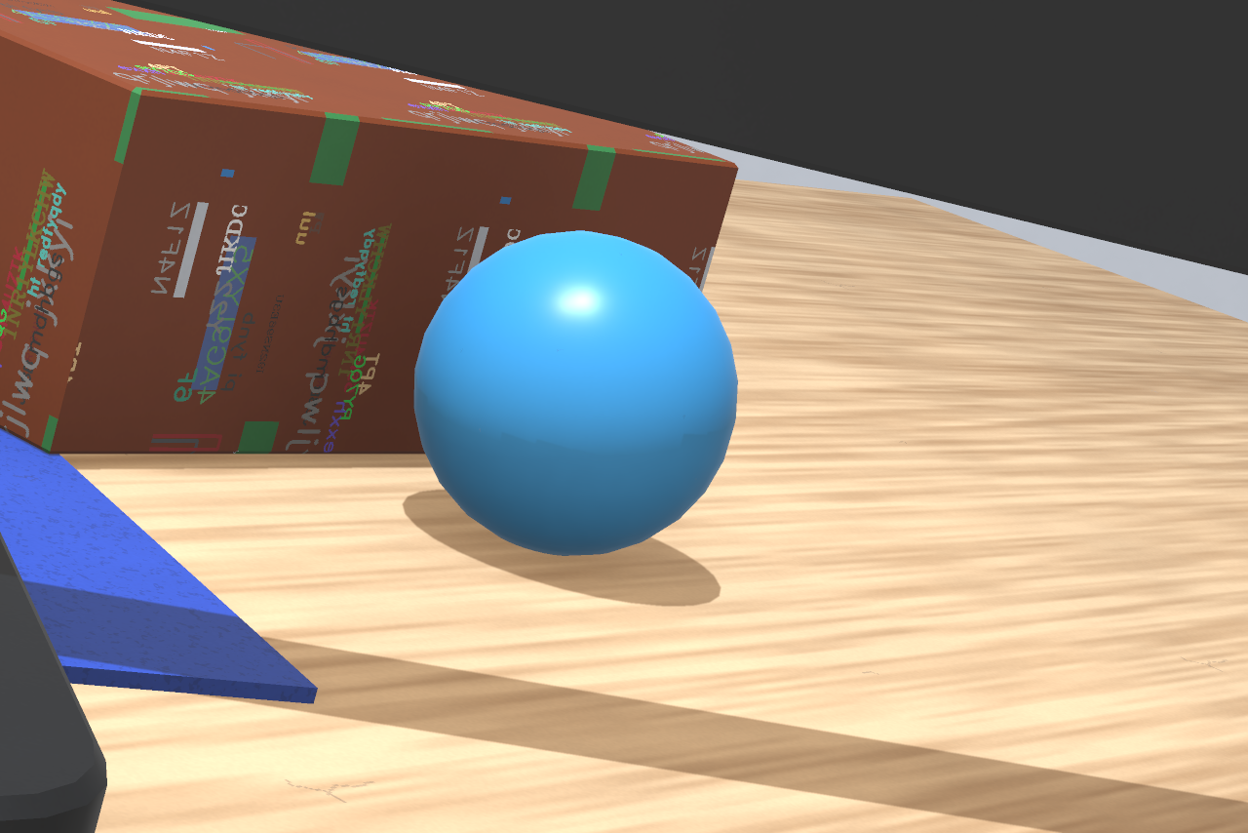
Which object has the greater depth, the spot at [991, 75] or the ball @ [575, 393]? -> the ball @ [575, 393]
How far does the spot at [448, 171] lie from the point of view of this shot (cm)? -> 58.2 cm
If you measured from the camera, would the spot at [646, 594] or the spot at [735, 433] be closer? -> the spot at [646, 594]
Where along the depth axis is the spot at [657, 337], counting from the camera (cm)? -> 54.4 cm
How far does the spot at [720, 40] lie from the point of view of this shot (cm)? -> 43.5 cm
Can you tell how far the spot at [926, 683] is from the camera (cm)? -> 55.7 cm
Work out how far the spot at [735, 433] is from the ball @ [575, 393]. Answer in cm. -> 18.5 cm
